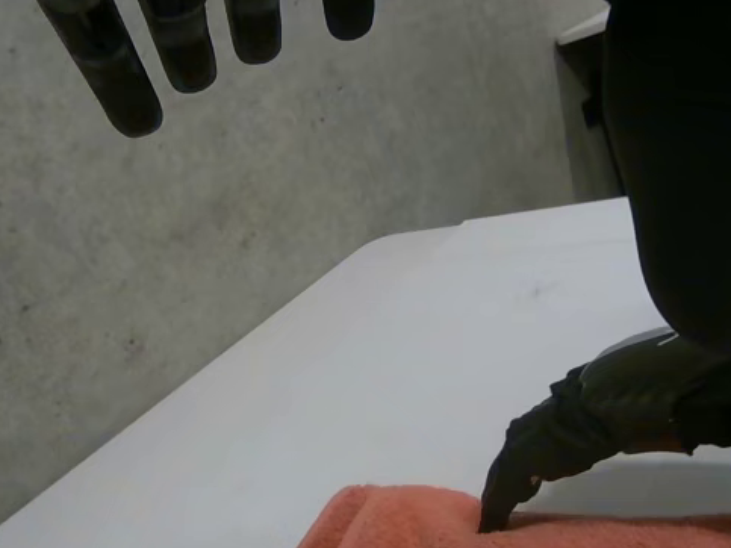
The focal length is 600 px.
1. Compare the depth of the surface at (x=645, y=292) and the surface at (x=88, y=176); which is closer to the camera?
The surface at (x=645, y=292)
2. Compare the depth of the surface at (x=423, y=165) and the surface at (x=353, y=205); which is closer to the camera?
The surface at (x=353, y=205)
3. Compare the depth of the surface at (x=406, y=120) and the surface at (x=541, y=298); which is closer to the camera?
The surface at (x=541, y=298)
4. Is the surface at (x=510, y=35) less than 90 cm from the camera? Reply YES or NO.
NO
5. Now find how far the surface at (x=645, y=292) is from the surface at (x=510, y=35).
About 110.2 cm
